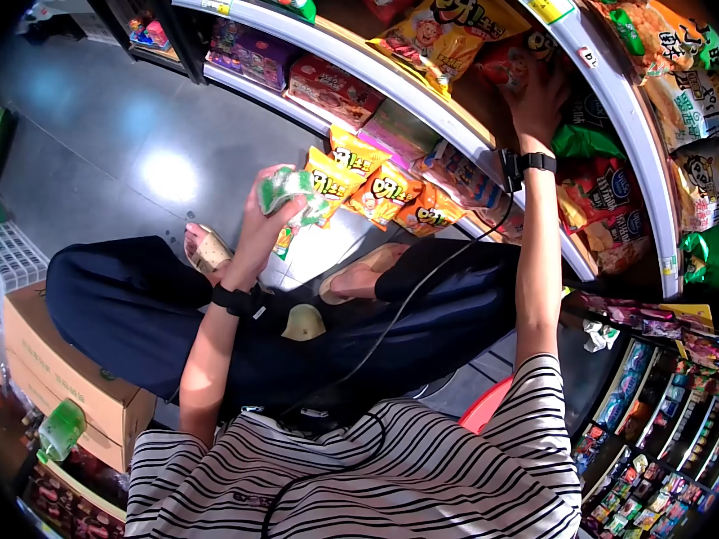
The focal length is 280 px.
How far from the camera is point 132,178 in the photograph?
0.561 metres

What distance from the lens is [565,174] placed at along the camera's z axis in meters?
0.379

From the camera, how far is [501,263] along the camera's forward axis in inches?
15.55

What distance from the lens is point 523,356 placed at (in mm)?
323

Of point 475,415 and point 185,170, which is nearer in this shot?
point 475,415

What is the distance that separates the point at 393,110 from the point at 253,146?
0.398m

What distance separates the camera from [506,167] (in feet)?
1.140

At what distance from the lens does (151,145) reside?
21.94 inches

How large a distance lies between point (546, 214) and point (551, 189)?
41 millimetres

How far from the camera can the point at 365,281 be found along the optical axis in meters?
0.677

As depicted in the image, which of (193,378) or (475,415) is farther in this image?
(475,415)

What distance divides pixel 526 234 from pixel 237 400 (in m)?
0.540

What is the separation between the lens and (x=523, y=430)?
0.230 meters

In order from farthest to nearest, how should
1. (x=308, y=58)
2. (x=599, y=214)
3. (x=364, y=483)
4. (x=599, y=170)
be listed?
1. (x=308, y=58)
2. (x=599, y=214)
3. (x=599, y=170)
4. (x=364, y=483)

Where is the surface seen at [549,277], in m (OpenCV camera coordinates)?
(0.263, 0.013, 0.317)

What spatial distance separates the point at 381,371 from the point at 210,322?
270 millimetres

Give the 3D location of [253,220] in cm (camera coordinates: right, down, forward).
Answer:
(-13.8, -6.4, 33.7)

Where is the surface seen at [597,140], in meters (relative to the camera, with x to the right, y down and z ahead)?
(0.376, -0.204, 0.277)

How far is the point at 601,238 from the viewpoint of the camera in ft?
1.443

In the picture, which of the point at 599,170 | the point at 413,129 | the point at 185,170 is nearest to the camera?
the point at 599,170

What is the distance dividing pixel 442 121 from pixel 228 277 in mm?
388

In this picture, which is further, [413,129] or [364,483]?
[413,129]

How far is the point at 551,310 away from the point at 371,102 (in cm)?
50.8
